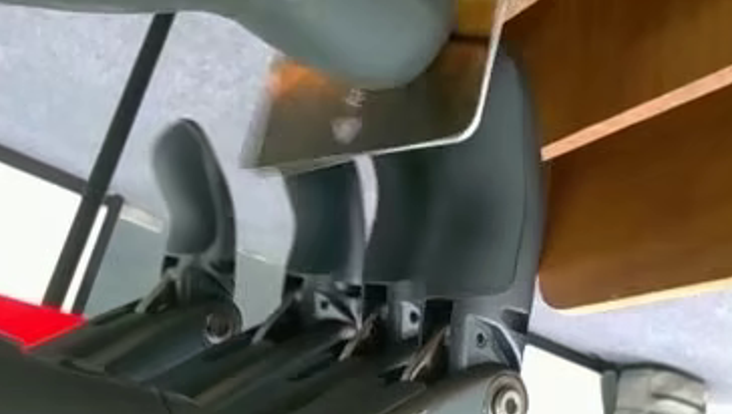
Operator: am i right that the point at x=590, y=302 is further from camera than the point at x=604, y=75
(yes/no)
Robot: Yes
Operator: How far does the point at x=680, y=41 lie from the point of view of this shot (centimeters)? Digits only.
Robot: 12.7
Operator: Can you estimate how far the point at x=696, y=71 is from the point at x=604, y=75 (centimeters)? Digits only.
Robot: 2.1
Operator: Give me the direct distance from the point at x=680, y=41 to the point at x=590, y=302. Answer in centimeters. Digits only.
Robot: 5.6
